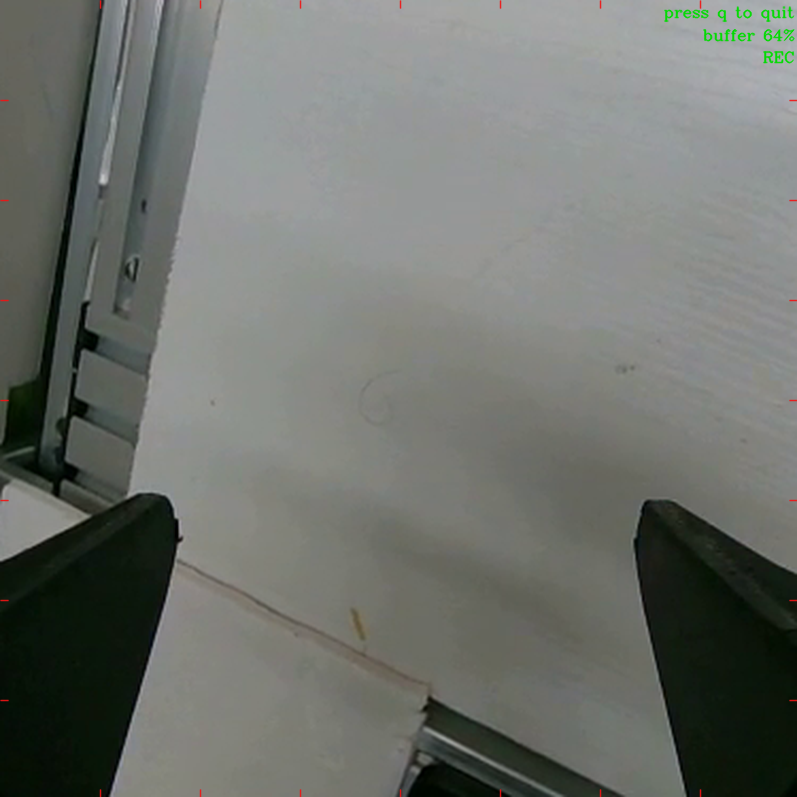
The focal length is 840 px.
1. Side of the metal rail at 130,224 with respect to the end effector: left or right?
left
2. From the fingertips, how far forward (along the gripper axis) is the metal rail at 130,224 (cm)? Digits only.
17
